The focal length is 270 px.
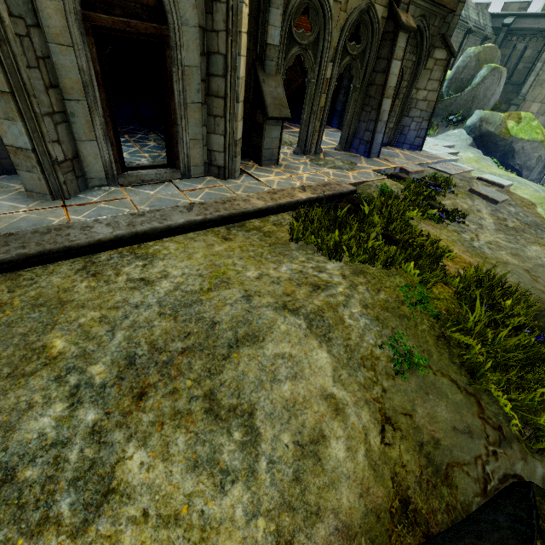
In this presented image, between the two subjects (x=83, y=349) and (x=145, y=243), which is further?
(x=145, y=243)

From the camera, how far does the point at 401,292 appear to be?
383cm

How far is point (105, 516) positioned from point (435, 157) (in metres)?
15.0

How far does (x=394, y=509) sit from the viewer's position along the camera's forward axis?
7.69 ft

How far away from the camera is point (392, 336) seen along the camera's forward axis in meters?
3.28

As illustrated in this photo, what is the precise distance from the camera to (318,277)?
12.7 ft

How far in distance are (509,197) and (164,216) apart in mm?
11779

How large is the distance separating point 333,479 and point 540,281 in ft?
21.1

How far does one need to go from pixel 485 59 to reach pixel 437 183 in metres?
15.6

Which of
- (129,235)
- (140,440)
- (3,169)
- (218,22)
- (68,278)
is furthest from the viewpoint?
(3,169)

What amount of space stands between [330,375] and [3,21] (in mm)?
6170

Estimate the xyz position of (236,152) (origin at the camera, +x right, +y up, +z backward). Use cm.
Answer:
(-91, 304, -687)

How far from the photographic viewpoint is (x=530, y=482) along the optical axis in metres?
2.49

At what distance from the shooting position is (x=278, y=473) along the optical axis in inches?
93.0

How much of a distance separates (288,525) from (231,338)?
166cm

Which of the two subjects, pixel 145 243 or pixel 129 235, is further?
pixel 145 243

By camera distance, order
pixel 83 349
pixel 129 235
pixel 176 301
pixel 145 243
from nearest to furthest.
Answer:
pixel 83 349 → pixel 176 301 → pixel 129 235 → pixel 145 243

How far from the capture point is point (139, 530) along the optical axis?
7.11ft

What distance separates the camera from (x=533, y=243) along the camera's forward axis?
287 inches

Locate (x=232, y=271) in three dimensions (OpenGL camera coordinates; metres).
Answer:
(-0.59, 0.02, -4.00)

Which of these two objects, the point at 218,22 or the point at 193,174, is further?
the point at 193,174

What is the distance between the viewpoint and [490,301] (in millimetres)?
3941

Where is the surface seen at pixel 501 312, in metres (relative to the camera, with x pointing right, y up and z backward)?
(3.14, -0.55, -3.72)
